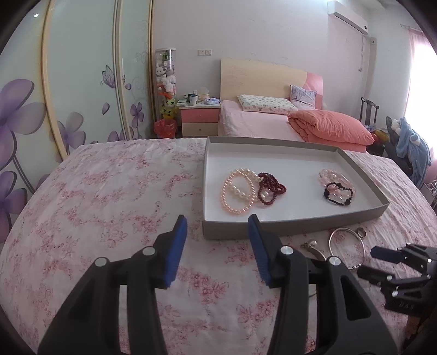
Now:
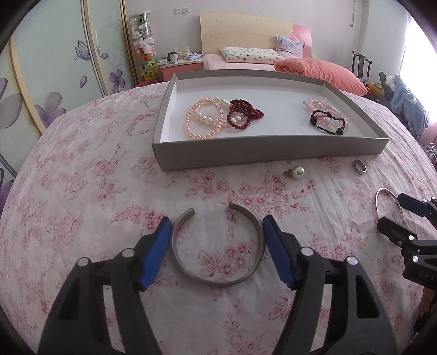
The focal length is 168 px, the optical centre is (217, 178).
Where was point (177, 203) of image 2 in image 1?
[218, 268]
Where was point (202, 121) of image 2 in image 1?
[236, 194]
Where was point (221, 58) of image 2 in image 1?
[238, 105]
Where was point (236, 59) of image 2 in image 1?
[252, 108]
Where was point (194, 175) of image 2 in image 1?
[232, 245]
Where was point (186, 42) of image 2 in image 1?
[206, 85]
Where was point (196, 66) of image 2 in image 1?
[214, 112]
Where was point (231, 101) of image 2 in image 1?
[259, 175]
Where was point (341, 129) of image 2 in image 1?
[349, 200]
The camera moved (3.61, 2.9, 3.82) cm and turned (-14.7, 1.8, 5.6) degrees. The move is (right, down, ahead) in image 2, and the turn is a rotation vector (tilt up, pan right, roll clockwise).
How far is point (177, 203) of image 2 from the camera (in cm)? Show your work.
In image 1: (218, 268)
Lens distortion: too large to triangulate
Depth by eye ≈ 13.5 cm
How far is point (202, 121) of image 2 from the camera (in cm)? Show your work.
In image 1: (236, 194)
Lens distortion: small
Without the rotation = (236, 194) rotated by (14.7, -1.8, -5.6) degrees = (230, 149)
Disparity in x = 230 - 202 = 28 px
Pixels from centre = 230 - 217 = 13 px
Depth = (focal length × move right - pixels from centre × move ahead) / disparity = (168 × 3.61 - 13 × 3.82) / 28 = (606.48 - 49.66) / 28 = 556.82 / 28 = 19.9 cm
